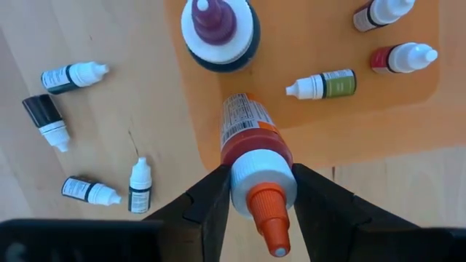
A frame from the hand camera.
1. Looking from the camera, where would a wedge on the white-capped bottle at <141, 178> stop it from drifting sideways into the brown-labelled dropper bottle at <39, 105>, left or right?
left
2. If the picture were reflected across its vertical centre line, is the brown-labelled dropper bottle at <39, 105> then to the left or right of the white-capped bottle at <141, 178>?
right
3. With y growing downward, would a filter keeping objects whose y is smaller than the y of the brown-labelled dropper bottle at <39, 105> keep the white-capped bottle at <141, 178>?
no
